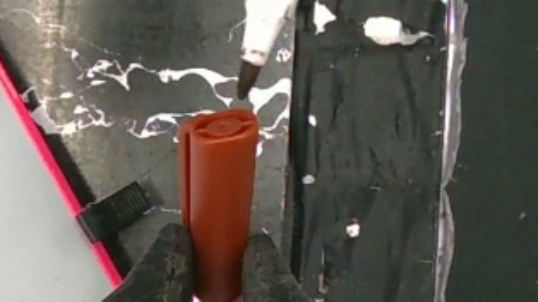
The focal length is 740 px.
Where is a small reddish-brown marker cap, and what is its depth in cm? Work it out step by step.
Position in the image: (218, 136)
Endpoints: (182, 207), (251, 207)
Size in pixels = 251 - 182 = 69 px
True size ≈ 1.2 cm
Depth = focal length × true size / size in pixels = 740 × 1.2 / 69 = 12.9 cm
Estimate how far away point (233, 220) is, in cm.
13.1
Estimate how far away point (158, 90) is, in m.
0.326
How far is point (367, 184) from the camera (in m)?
0.331
